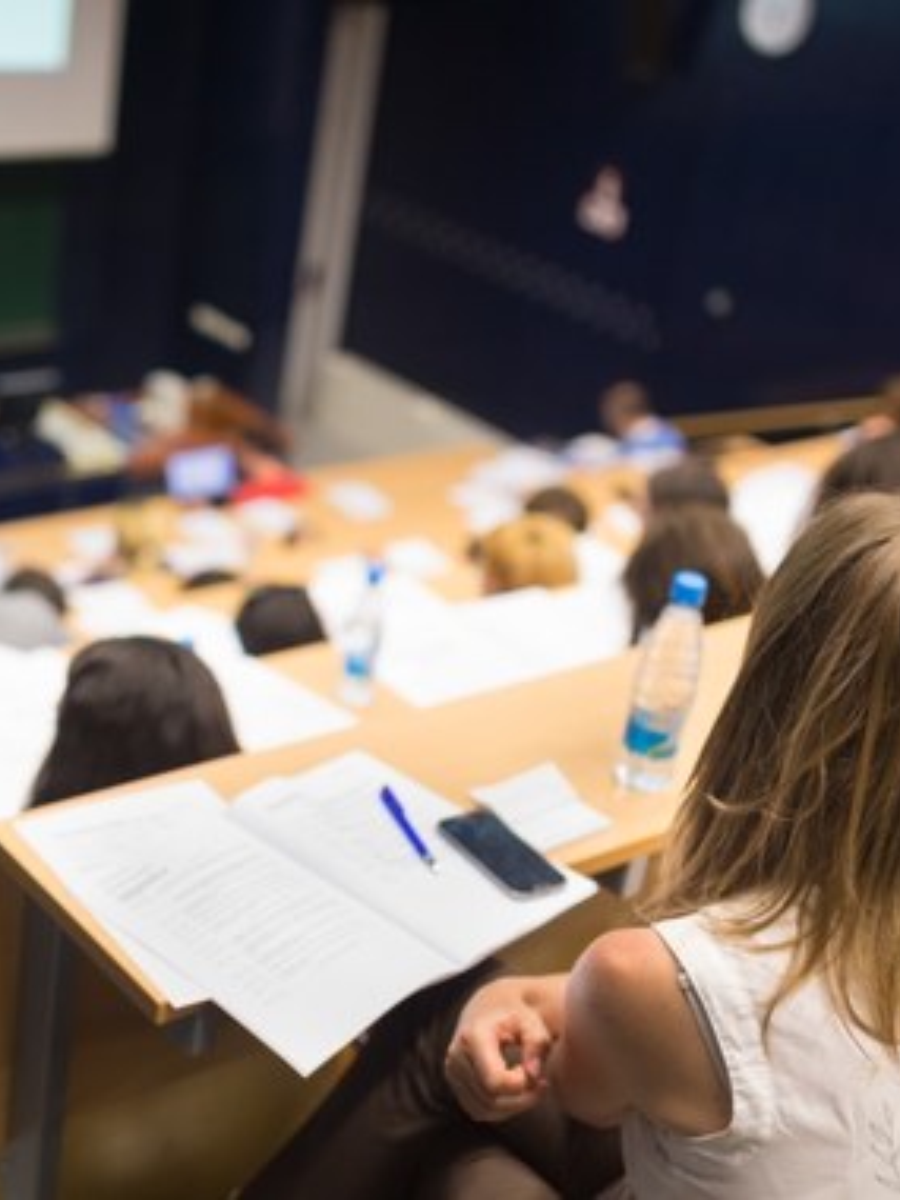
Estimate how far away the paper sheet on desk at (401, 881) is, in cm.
190.4
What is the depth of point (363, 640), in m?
2.95
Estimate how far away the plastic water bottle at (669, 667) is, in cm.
216.2
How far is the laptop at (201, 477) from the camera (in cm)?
663.7
